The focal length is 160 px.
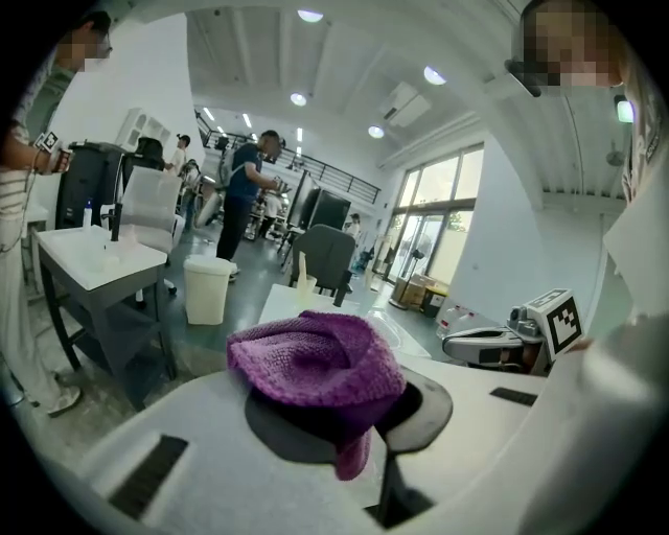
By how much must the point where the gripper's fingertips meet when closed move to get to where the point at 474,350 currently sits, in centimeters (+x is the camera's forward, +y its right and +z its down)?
(4.7, 16.6, 5.5)

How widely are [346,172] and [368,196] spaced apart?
131.2cm

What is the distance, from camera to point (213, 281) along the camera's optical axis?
2.639ft

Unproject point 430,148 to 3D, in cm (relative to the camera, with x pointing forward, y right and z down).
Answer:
(383.6, 275.1, -370.1)

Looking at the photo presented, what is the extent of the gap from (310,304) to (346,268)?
519 mm

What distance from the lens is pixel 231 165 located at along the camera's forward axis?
1.207m

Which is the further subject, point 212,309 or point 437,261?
point 437,261

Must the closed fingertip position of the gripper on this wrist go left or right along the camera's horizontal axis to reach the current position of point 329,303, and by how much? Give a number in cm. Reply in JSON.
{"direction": "left", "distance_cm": 6.2}

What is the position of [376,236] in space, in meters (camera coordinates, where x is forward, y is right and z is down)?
(5.884, 1.359, -1.201)

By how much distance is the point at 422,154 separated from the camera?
4.237 metres

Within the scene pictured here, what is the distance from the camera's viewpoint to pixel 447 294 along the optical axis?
9.079 ft

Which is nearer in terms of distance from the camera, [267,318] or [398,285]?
[267,318]

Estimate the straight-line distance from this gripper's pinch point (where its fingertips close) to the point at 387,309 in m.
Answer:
2.584

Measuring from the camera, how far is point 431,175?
4.214 m

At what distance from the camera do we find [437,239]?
11.865 ft

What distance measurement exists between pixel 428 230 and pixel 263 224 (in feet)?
16.169

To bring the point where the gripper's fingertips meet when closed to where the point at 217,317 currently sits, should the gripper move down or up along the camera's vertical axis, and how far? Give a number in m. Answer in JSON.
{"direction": "down", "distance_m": 0.269}

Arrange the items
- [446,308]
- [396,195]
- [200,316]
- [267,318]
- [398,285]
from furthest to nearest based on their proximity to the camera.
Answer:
1. [396,195]
2. [398,285]
3. [446,308]
4. [200,316]
5. [267,318]

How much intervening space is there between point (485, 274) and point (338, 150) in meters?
6.027

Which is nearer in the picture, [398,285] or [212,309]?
[212,309]

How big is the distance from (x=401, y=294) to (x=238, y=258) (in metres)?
3.033

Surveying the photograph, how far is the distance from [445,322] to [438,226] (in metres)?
2.764

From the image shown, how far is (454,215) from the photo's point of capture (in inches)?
130.72

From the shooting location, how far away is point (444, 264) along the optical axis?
10.911ft

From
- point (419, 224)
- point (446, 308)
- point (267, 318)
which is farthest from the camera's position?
point (419, 224)

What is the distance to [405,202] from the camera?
522.2 centimetres

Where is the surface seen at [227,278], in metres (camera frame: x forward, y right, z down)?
(0.881, -0.723, 0.066)
